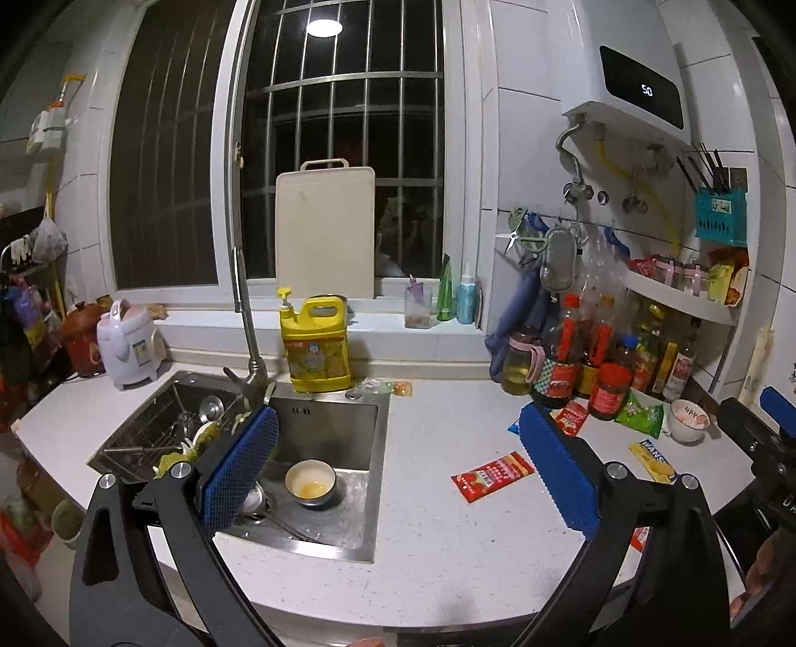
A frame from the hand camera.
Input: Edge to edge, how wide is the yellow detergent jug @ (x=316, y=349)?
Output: 14.0 cm.
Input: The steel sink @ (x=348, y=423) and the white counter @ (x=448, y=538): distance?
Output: 37.9 cm.
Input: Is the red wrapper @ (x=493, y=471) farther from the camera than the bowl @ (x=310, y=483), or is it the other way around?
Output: The bowl.
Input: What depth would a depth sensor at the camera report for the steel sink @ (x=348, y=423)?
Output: 67.0 cm.
